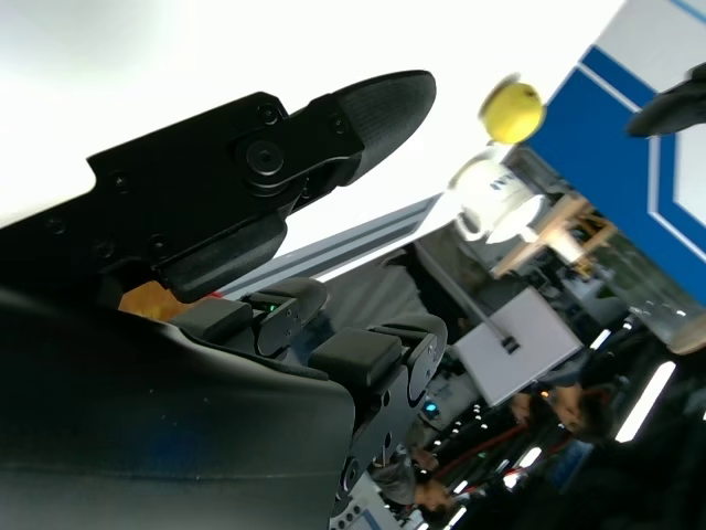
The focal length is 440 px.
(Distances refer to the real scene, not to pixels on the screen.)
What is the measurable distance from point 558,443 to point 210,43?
14.950ft

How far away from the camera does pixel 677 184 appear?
99.7 cm

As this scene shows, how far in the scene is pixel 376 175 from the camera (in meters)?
0.505

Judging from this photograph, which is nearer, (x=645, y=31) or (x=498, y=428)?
(x=645, y=31)

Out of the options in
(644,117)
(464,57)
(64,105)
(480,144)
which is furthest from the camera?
(480,144)

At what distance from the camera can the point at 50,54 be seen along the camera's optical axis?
0.191 m

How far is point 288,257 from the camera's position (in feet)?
1.721

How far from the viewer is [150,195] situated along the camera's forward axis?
0.242 feet

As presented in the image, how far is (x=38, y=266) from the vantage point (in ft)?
0.212

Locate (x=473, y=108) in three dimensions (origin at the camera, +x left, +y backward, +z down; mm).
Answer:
(-146, -539, -198)

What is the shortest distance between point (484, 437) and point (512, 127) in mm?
4429

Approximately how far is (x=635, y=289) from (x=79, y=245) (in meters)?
1.616

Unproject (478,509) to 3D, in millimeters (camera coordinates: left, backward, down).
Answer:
(-1188, -4199, 2348)

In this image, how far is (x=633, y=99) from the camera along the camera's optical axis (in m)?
1.052

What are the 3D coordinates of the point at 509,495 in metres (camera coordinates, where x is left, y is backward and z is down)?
(-1.461, -4.120, 2.168)

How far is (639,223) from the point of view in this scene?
1.084m

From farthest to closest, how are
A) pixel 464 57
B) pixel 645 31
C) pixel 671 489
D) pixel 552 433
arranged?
pixel 552 433 → pixel 671 489 → pixel 645 31 → pixel 464 57

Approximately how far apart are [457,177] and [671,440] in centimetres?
424.3

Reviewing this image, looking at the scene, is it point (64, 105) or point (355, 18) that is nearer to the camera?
point (64, 105)

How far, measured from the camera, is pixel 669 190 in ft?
3.329

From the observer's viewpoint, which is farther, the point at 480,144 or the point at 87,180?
the point at 480,144

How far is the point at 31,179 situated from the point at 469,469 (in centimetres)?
482.2

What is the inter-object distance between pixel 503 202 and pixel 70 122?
0.518 m
